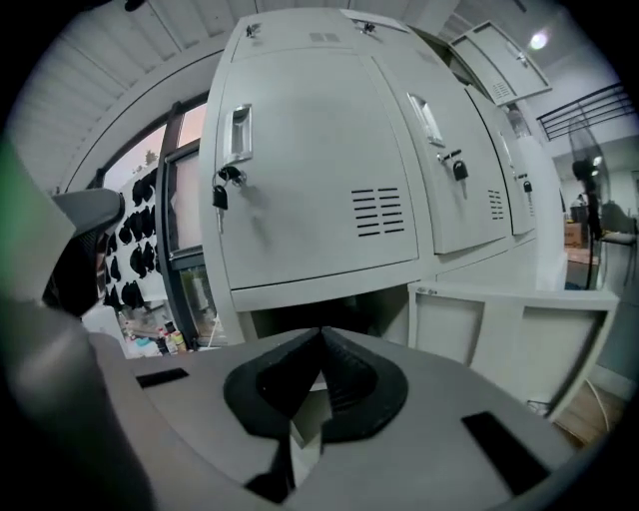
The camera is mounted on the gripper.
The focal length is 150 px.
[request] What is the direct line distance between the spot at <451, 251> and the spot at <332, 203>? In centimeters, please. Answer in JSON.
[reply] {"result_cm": 19.0}
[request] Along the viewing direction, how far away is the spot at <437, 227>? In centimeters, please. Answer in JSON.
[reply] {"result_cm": 18.6}
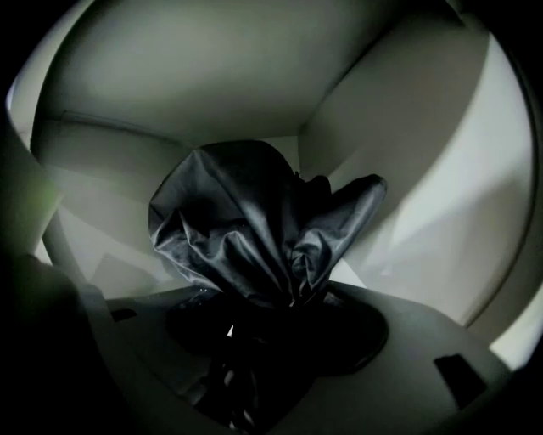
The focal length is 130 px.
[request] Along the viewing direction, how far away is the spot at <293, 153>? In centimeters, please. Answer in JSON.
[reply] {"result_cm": 33.5}
